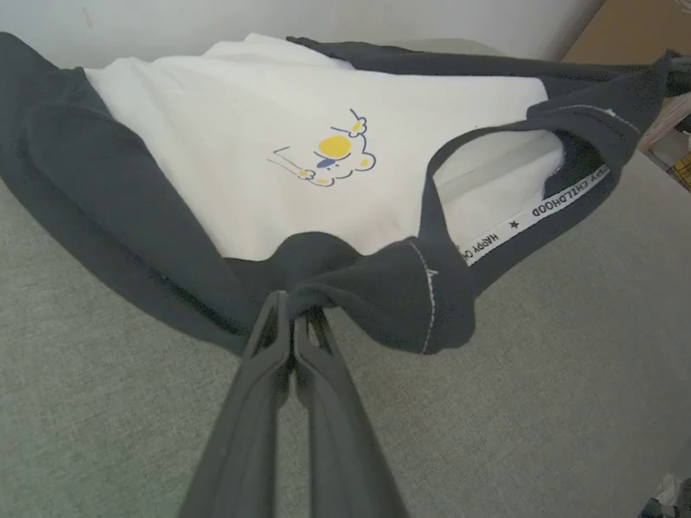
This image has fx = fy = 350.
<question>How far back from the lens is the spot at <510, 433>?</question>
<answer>7.9 in</answer>
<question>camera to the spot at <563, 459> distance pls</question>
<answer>8.0 in</answer>
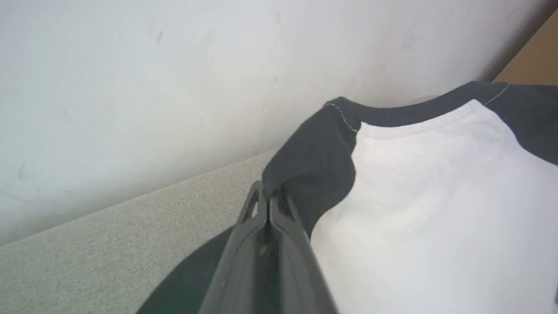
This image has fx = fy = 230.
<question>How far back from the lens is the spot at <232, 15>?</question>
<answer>9.7 in</answer>
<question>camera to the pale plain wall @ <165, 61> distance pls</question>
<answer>10.0 in</answer>
